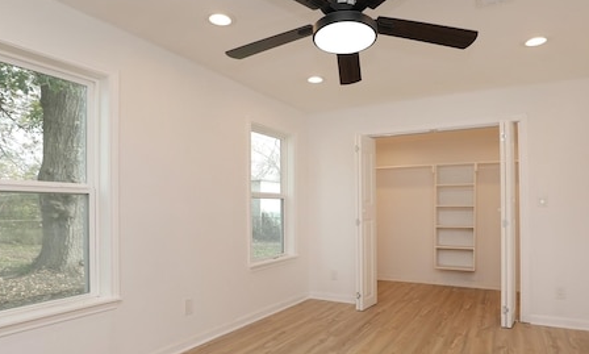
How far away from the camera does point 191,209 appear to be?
10.9 feet

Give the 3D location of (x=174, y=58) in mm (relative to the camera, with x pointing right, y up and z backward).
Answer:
(-996, 979, -3284)

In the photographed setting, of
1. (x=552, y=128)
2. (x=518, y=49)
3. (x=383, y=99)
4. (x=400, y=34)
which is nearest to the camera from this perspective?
(x=400, y=34)

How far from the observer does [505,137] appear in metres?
3.76

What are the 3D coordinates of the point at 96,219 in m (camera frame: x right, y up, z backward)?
(-1.38, -0.30, -2.69)

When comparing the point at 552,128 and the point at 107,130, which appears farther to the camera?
the point at 552,128

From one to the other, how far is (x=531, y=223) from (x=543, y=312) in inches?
36.5

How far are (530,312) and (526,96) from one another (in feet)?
7.40

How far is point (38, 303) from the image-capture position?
94.3 inches

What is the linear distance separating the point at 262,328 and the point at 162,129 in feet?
6.91

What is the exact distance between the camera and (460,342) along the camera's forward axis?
10.3 ft

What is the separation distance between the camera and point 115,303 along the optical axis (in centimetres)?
265

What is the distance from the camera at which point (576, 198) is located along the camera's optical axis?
11.6ft

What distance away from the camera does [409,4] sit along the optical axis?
7.95 feet

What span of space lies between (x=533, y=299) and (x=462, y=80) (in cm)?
237

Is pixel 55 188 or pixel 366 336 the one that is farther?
pixel 366 336

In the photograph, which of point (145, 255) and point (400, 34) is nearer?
point (400, 34)

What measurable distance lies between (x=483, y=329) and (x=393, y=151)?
10.9ft

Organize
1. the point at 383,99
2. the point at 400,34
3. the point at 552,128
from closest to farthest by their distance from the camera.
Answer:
1. the point at 400,34
2. the point at 552,128
3. the point at 383,99

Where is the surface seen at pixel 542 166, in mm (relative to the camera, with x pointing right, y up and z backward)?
(2574, 106, -3732)

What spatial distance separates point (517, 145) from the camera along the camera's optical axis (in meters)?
4.10

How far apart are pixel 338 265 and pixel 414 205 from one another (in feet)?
6.22

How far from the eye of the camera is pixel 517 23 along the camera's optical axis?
2.61 m
